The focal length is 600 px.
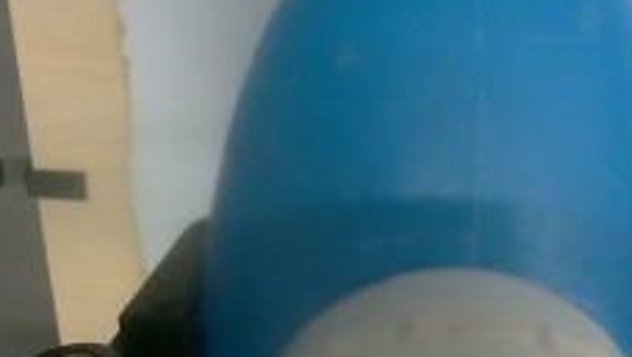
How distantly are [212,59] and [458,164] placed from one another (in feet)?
1.146

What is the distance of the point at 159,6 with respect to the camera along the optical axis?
39.4 centimetres

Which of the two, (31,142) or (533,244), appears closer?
(533,244)

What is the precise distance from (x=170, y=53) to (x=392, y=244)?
0.361 metres

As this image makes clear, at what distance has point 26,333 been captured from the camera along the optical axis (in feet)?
3.938

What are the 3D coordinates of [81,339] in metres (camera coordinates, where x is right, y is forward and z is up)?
(-0.184, 0.476, -0.127)

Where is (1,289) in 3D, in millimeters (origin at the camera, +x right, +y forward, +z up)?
(-606, 1182, -215)

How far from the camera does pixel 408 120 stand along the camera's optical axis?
0.227ft

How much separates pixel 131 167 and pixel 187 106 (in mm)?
62

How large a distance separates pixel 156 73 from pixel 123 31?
35mm

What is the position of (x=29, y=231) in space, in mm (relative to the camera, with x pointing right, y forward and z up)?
(-529, 1138, -99)

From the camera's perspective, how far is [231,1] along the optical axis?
0.388 m

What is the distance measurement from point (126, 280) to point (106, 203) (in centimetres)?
6.1

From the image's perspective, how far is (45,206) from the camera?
0.451 metres

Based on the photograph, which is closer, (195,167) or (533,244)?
(533,244)

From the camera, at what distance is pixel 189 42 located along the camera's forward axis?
397 mm

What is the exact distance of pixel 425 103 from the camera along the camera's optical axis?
6.9cm

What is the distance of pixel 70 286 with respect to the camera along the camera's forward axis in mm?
466

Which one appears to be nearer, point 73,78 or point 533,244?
point 533,244

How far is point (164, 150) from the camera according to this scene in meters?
0.417
